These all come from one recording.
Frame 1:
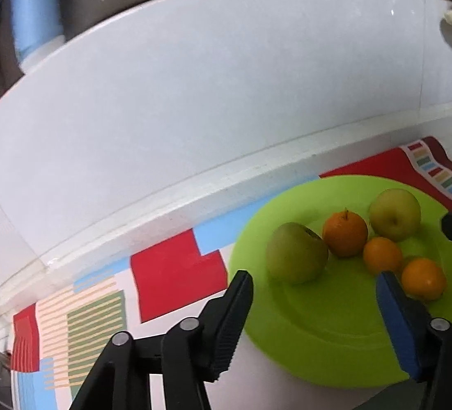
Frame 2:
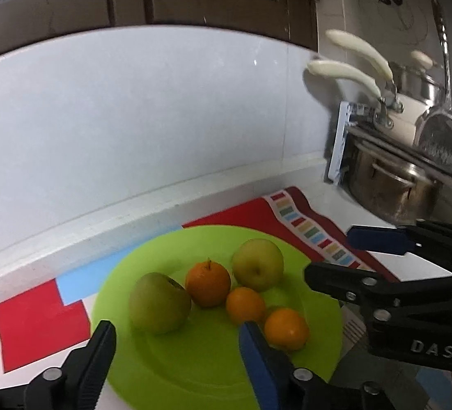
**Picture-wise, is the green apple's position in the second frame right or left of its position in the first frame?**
left

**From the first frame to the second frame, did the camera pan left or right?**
right

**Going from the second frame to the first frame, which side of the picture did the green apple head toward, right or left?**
right

